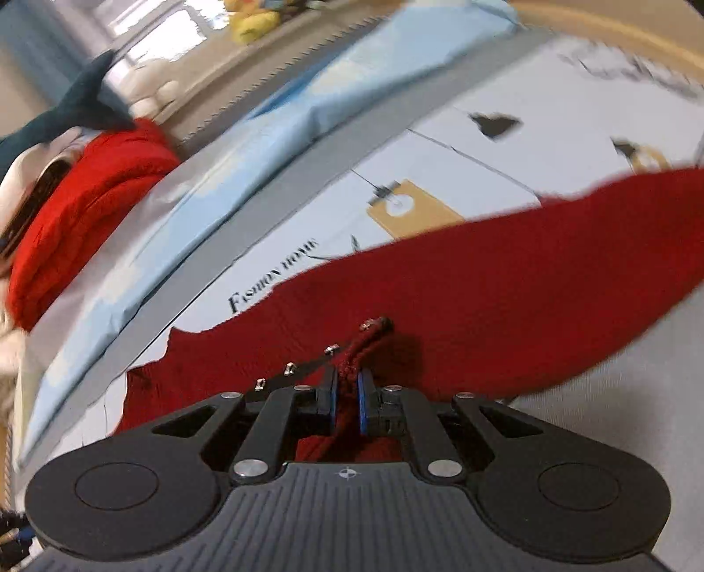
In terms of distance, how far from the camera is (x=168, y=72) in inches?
33.81

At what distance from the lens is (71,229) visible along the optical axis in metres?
0.509

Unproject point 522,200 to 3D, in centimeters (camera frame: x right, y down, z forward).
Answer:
(16.9, -9.3, 28.0)

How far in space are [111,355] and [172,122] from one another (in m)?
0.834

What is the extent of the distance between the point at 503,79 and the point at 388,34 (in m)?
0.291

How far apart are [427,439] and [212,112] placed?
1.208 m

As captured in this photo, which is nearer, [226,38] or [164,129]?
[164,129]

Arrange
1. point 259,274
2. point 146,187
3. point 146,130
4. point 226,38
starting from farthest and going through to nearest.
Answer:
point 226,38, point 146,130, point 146,187, point 259,274

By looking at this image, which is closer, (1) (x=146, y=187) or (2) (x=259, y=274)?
(2) (x=259, y=274)

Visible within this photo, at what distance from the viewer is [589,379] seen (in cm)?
17.8

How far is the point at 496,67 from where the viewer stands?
420 millimetres

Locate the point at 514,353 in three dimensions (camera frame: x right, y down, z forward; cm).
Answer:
(9.5, 3.3, 17.0)

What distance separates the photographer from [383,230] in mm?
339

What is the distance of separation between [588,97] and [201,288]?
2.045 feet

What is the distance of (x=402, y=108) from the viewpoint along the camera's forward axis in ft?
1.501

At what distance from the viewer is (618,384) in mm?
168

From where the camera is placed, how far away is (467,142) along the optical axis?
1.161 ft

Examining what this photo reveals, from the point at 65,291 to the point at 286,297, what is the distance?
0.704 m

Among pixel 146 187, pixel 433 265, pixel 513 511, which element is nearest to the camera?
pixel 513 511

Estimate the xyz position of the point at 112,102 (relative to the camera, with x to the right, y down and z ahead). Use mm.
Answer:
(-619, -509, 583)

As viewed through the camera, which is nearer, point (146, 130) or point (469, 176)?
point (469, 176)

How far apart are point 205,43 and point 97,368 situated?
1.483 m

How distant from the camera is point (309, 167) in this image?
1.550 ft
